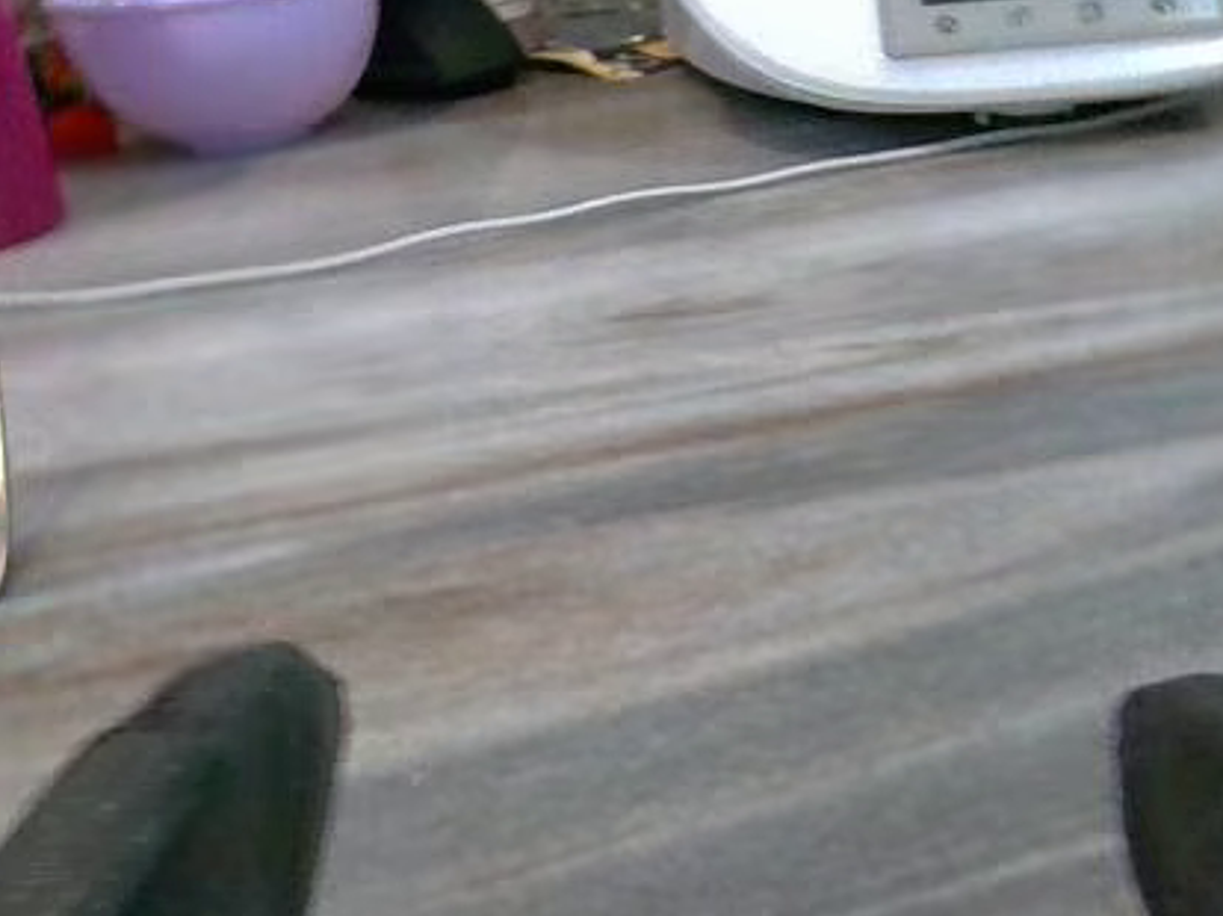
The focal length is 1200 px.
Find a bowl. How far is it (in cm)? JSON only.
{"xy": [223, 54], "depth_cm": 46.9}
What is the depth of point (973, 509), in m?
0.230
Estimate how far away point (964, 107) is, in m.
0.425
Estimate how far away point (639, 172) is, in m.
0.442
